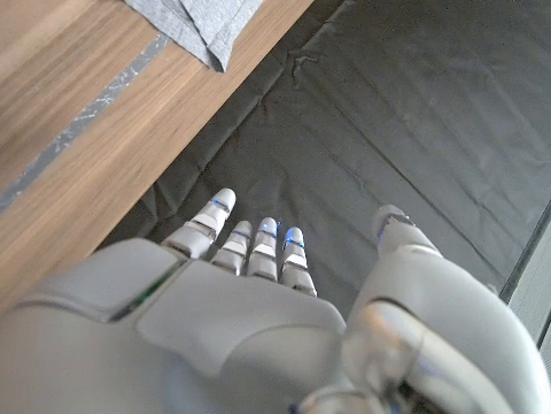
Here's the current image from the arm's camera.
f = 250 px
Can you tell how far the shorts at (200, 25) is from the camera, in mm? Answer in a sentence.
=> The distance from the camera to the shorts at (200, 25) is 280 mm.
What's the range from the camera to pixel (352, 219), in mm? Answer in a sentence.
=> Pixel (352, 219) appears at a camera distance of 570 mm.
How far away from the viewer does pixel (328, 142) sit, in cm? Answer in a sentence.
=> The distance between the lens and pixel (328, 142) is 57.1 cm.
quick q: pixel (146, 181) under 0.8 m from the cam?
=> yes
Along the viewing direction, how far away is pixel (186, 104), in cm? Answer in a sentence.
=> Relative to the camera, pixel (186, 104) sits at a depth of 39.0 cm.
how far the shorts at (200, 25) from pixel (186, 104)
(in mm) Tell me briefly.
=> Straight-line distance, the shorts at (200, 25) to pixel (186, 104): 127 mm.
